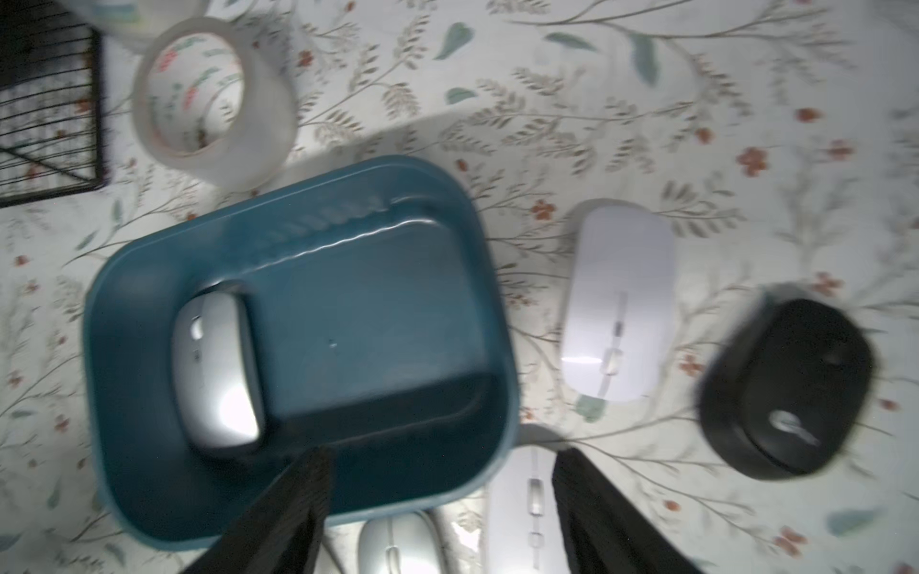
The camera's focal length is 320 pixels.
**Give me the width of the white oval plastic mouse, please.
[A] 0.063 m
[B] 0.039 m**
[A] 0.063 m

